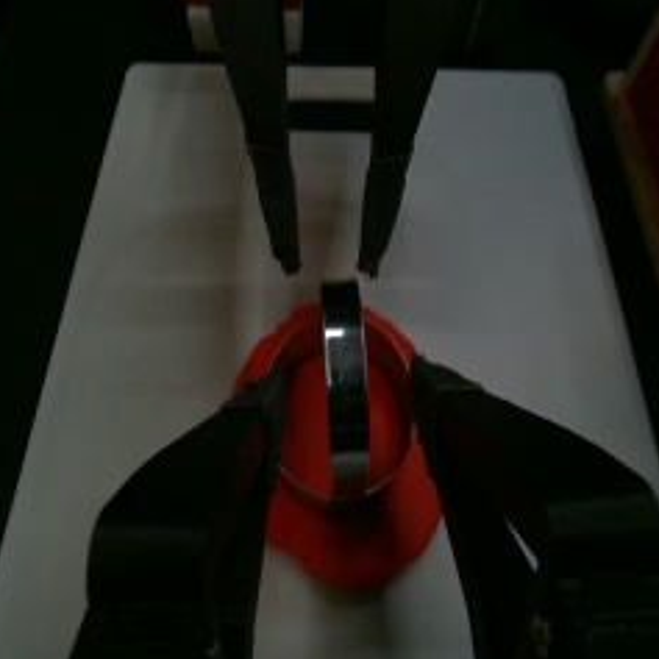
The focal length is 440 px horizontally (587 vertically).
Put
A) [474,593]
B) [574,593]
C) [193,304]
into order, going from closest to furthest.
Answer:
[574,593], [474,593], [193,304]

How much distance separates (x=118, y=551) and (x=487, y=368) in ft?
0.598

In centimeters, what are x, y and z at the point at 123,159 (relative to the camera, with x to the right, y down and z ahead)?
(-12.4, -7.7, 26.1)

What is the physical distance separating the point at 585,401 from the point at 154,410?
8.01 inches

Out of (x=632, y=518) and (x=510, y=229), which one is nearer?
(x=632, y=518)

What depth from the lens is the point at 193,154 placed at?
0.264m

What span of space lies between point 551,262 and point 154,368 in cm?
21.4

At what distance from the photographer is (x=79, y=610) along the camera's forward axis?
6.58 inches

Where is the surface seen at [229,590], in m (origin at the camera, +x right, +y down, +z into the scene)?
(-0.024, 0.047, 0.103)

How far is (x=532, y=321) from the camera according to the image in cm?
22.5

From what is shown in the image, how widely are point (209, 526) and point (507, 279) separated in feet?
0.672

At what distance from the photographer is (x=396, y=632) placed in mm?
167

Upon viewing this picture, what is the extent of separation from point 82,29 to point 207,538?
1.120 feet

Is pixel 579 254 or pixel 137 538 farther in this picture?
pixel 579 254

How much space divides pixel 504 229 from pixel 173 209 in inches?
7.43

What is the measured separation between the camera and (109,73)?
0.291 m

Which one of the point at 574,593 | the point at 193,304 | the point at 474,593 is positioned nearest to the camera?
the point at 574,593

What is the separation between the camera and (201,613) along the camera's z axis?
0.070 meters

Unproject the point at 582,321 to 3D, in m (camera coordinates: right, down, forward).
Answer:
(0.131, -0.003, 0.226)

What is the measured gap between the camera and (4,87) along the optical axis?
0.282m

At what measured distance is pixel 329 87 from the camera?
289mm

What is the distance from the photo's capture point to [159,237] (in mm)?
240

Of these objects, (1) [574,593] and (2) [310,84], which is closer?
(1) [574,593]
